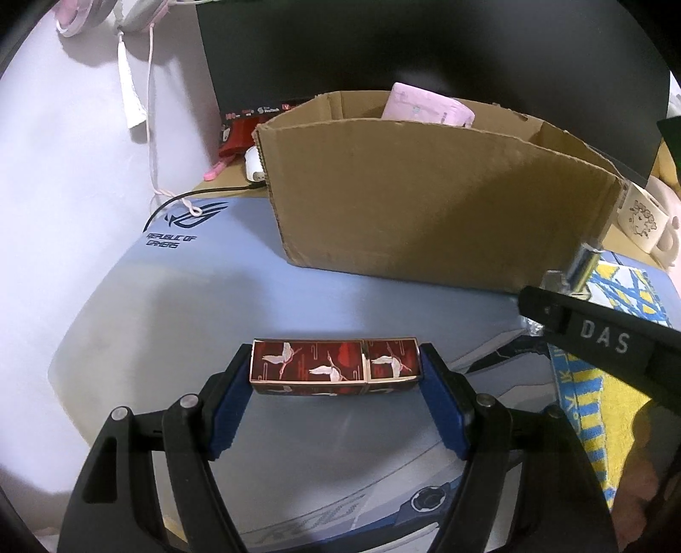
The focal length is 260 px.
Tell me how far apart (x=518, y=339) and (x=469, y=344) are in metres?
0.04

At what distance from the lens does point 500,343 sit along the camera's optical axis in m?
0.14

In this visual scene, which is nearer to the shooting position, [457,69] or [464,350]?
[464,350]

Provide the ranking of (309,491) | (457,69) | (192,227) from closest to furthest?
(309,491), (457,69), (192,227)

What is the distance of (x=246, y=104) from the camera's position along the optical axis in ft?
0.80

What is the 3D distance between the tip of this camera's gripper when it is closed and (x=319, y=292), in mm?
54

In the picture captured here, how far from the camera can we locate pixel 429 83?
19.3cm

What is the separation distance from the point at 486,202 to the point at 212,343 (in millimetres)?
179

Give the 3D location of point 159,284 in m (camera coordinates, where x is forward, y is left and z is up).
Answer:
(0.195, 0.157, -0.004)

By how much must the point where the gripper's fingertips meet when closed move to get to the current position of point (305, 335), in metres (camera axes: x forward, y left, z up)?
(0.023, 0.018, 0.001)

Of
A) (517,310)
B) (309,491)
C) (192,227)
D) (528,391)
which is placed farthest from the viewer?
(192,227)

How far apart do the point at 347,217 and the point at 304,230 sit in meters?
0.03

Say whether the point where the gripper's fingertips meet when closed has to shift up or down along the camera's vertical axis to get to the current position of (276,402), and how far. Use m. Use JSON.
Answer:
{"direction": "down", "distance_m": 0.030}

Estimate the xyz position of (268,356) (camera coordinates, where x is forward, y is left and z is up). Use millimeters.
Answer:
(104, 28, -32)

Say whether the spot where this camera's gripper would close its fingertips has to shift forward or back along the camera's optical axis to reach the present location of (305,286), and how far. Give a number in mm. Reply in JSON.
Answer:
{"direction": "forward", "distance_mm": 51}

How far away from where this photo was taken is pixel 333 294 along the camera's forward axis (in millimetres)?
175

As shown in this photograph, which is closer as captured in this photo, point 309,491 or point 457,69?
point 309,491

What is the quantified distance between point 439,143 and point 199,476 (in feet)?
0.47

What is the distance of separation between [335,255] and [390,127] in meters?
0.09

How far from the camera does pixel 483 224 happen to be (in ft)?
0.40

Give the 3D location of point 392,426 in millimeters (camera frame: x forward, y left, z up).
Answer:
(113, -27, -72)

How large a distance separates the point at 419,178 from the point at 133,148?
360 millimetres

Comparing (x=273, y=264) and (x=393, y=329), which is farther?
(x=273, y=264)

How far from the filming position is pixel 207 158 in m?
0.39

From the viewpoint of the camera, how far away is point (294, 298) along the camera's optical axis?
17.5cm

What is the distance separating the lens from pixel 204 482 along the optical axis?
4.2cm

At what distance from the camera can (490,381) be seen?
0.12 meters
